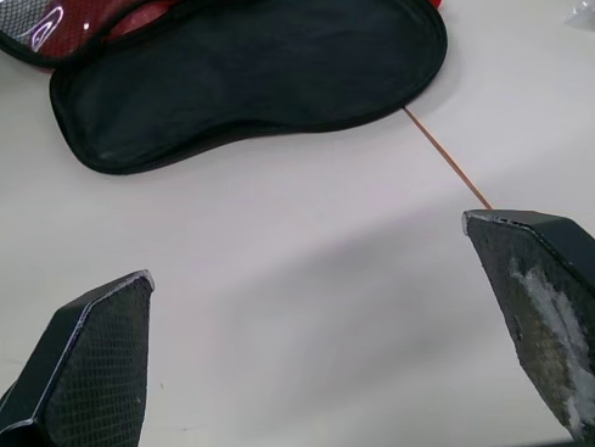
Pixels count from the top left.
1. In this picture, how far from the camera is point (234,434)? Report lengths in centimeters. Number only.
17.9
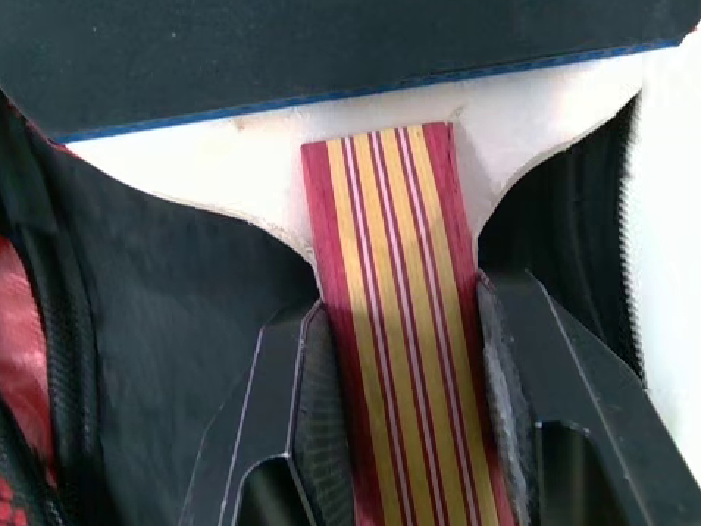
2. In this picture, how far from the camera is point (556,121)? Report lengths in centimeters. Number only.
9.8
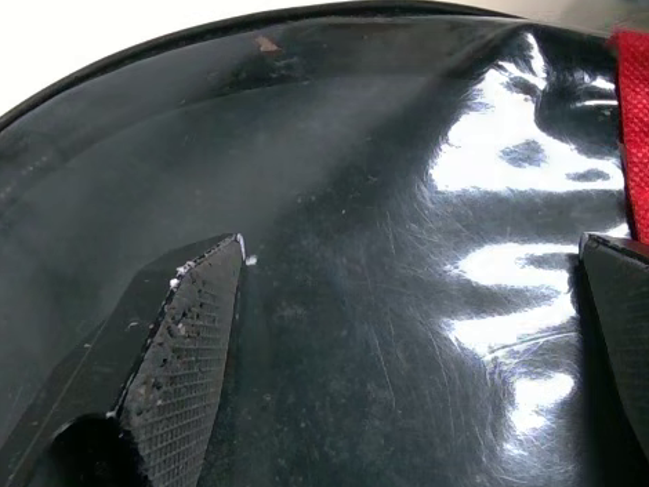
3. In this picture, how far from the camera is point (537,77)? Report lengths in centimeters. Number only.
11.7
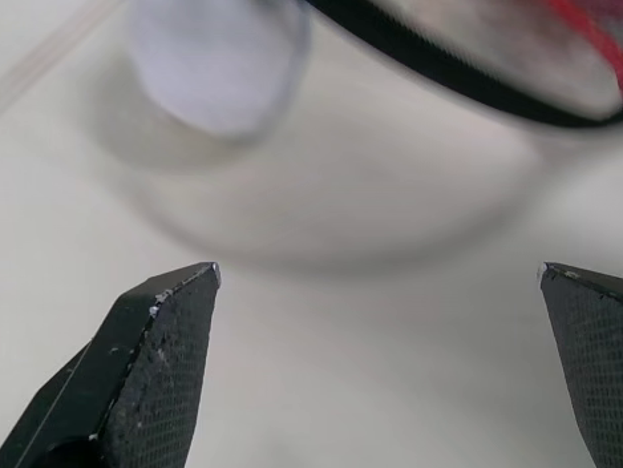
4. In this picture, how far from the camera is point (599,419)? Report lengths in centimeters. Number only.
7.8
